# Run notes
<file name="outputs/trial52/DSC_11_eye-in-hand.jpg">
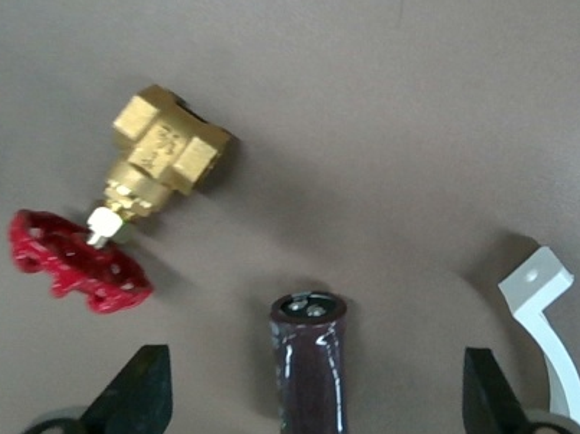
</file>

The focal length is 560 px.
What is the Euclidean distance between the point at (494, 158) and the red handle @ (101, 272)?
About 14.8 cm.

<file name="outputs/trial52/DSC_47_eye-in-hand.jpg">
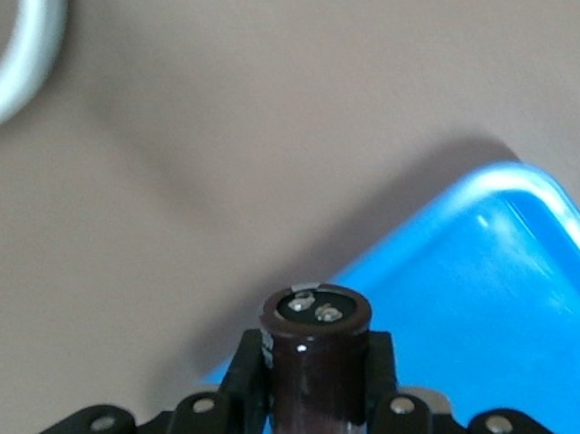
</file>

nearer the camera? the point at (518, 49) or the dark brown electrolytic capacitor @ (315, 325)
The dark brown electrolytic capacitor @ (315, 325).

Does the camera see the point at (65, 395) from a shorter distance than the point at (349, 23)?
No.

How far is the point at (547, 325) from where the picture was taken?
About 31.9 cm.

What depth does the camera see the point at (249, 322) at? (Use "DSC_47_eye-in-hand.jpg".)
About 32.8 cm.

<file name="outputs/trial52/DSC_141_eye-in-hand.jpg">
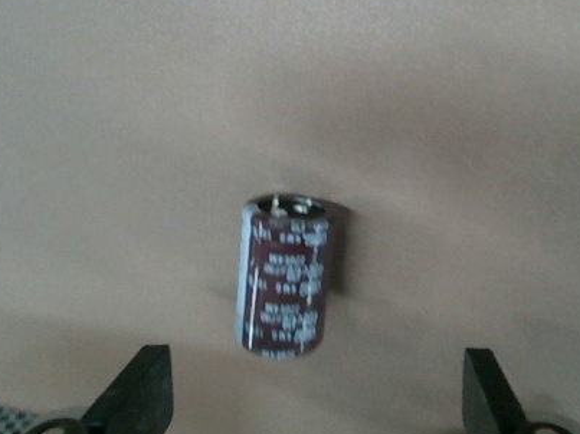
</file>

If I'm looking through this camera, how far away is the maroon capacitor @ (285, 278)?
About 17.4 cm.

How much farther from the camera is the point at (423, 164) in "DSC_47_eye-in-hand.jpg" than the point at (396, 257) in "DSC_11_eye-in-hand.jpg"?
7.2 cm.

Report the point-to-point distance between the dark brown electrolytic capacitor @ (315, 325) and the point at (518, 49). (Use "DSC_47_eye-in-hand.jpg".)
About 20.5 cm.

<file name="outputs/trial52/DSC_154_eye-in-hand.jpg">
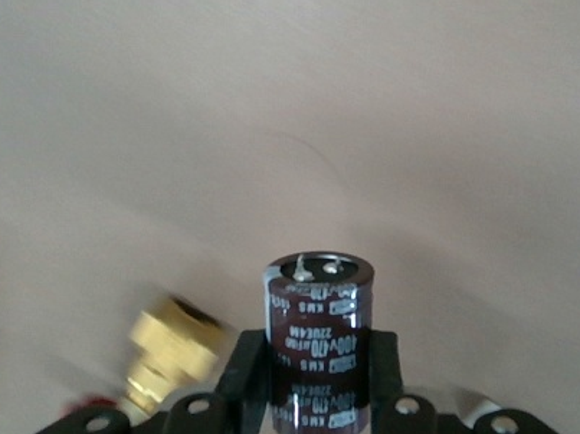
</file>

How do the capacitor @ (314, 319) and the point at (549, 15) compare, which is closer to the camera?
The capacitor @ (314, 319).

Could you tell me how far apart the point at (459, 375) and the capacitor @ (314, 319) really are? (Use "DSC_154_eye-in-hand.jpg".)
About 14.6 cm.

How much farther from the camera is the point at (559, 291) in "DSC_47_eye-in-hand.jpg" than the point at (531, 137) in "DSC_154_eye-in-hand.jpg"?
8.6 cm.

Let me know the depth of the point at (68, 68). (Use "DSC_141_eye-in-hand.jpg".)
About 19.9 cm.

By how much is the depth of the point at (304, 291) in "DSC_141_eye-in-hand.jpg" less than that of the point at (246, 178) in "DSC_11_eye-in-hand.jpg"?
4.4 cm.

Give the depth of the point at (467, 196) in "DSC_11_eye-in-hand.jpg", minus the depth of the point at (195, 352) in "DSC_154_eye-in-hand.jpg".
-4.3 cm.

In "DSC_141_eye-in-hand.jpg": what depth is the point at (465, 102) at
About 16.9 cm.

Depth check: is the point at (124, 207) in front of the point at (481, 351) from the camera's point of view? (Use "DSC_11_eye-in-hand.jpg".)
No.

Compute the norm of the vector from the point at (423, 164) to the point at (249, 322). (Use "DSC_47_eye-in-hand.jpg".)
About 13.3 cm.

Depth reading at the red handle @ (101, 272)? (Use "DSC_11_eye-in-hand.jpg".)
About 19.7 cm.

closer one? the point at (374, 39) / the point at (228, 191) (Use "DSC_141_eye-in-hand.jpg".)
The point at (374, 39).

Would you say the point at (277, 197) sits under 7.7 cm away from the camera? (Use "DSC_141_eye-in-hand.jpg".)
No.

